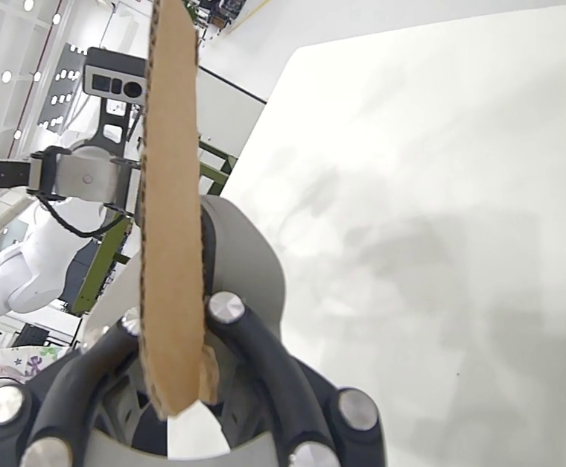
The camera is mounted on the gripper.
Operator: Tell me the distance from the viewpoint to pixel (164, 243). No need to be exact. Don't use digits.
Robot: Eight centimetres.
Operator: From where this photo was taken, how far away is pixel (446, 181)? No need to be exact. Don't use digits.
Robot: Twenty-seven centimetres.
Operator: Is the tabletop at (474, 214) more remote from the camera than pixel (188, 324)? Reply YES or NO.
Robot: YES.
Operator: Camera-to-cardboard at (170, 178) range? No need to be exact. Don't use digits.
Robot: Eight centimetres.
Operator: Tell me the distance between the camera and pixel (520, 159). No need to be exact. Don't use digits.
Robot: Twenty-two centimetres.
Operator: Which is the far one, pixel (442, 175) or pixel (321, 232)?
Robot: Pixel (321, 232).
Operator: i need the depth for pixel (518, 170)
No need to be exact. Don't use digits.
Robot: Twenty-two centimetres.
